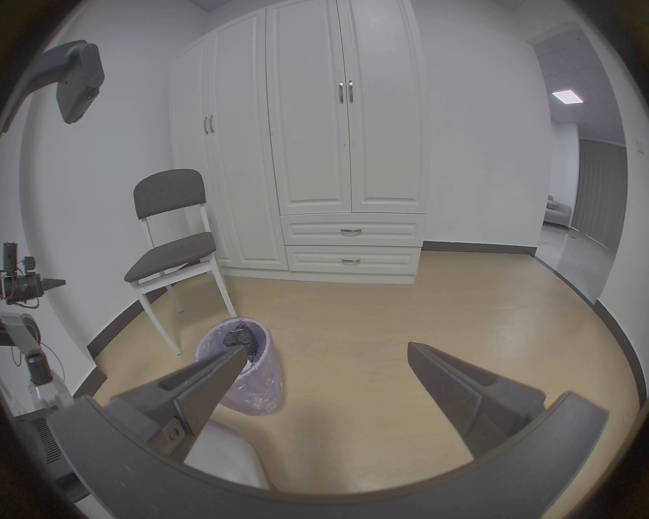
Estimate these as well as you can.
Depth reading at the point at x=238, y=395, in inches? A rough figure will do.
Answer:
13
Tell me which of the point at x=202, y=247 and the point at x=298, y=158 sits nearer to the lens.
Answer:
point at x=202, y=247
Does the point at x=412, y=227 appear deeper in the image than the point at x=188, y=219? Reply YES or NO.
Answer:
NO
Checking: how far is the point at x=202, y=247 from the point at x=185, y=238, in inches? A rough figure will do.
Answer:
12
